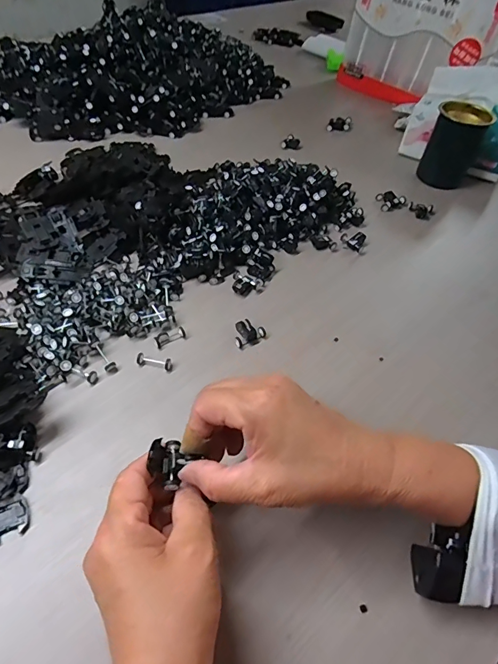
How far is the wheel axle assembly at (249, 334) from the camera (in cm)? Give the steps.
Edge pixels: (235, 336), (266, 336)
Real size ≈ 3.1 cm
Apparent size = 266 - 235 = 31 px
Focal length ≈ 420 px
Distance = focal length · real size / apparent size = 420 · 3.1 / 31 = 42.0 cm
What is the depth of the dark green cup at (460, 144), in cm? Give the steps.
Edge pixels: (471, 102), (440, 189)
Real size ≈ 13.8 cm
Apparent size = √((471 - 440)² + (189 - 102)²) = 92 px
Distance = focal length · real size / apparent size = 420 · 13.8 / 92 = 63.0 cm
